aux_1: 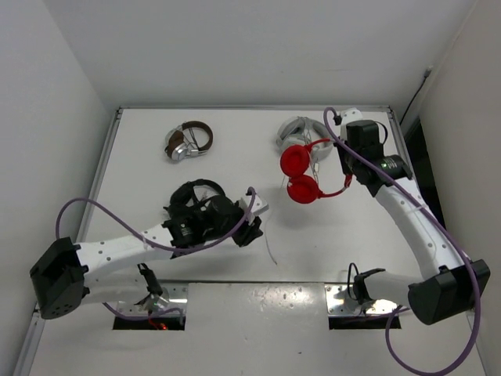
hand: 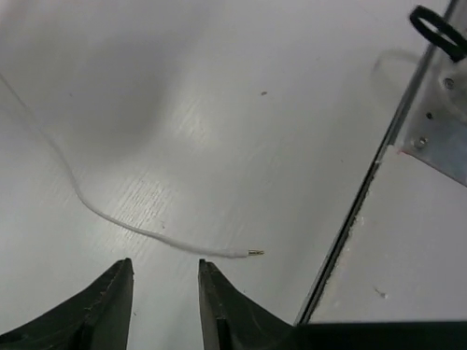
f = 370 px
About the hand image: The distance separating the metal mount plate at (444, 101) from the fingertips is 319 mm.
